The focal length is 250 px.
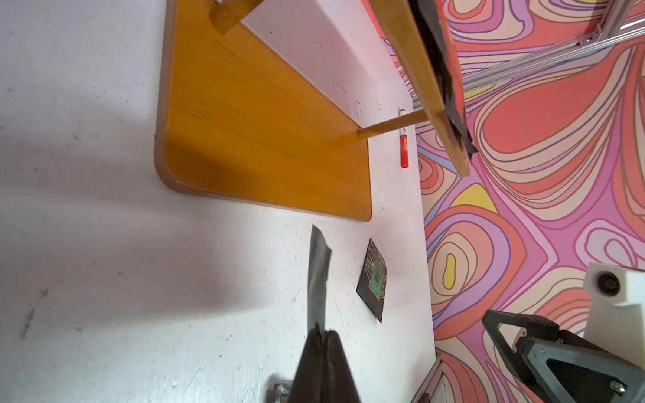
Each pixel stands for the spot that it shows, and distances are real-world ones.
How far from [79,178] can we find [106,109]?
3.7 cm

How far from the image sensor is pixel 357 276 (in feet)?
1.10

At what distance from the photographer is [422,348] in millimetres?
545

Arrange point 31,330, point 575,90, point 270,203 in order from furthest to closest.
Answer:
point 575,90, point 270,203, point 31,330

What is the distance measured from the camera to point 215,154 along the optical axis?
0.548 feet

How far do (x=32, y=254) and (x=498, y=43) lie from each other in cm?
89.0

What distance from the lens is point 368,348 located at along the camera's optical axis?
336mm

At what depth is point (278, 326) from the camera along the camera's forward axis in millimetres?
207

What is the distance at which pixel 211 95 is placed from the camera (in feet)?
0.56

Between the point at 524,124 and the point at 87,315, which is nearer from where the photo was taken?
the point at 87,315

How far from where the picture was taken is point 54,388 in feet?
0.33

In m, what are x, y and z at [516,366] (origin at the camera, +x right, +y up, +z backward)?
(0.191, -0.152, -0.246)

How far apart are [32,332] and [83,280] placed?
0.02 m

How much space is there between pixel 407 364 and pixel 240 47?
20.45 inches

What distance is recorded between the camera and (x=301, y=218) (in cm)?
25.1

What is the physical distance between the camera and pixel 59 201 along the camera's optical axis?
11.0 cm

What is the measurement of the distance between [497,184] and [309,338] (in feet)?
2.55

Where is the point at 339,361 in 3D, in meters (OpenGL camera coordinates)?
(0.005, -0.045, -0.075)

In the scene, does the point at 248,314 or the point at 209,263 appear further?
the point at 248,314

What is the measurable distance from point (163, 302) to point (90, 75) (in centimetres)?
11.7

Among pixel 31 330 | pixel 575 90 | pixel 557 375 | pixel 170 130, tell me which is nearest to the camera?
pixel 31 330

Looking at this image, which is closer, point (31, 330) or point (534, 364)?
point (31, 330)

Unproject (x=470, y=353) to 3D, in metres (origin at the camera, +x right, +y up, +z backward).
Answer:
(0.392, -0.377, -0.658)
